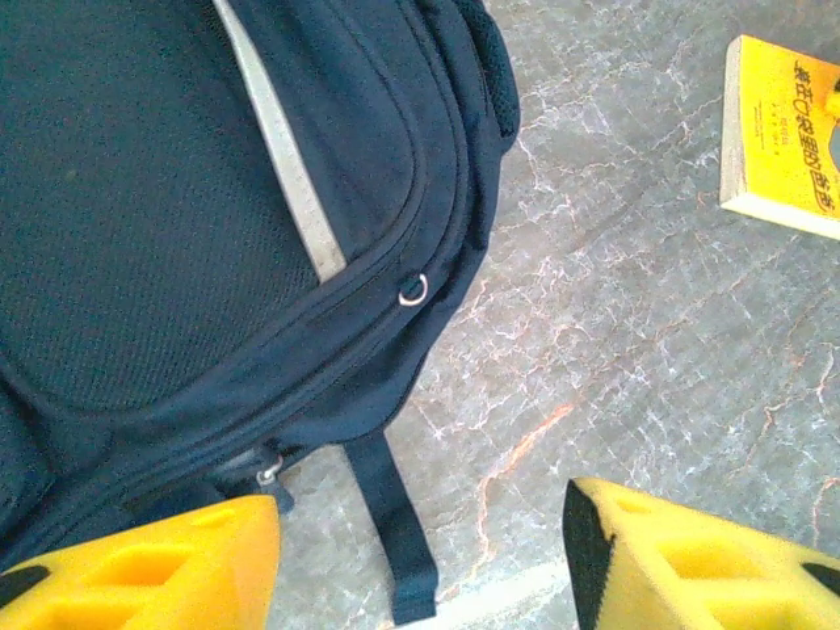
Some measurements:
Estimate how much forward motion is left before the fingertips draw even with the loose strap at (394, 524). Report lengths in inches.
Approx. 5.7 in.
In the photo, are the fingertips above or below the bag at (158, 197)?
In the photo, the fingertips are below the bag at (158, 197).
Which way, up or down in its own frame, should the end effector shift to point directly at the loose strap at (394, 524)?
Go down.
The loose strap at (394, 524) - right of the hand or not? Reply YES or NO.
NO
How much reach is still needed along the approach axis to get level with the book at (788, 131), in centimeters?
Estimated 34.7 cm.
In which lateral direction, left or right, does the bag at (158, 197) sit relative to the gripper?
Going by the photo, left.
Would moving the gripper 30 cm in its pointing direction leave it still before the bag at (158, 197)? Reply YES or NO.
NO
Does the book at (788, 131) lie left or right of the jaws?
I'd say right.
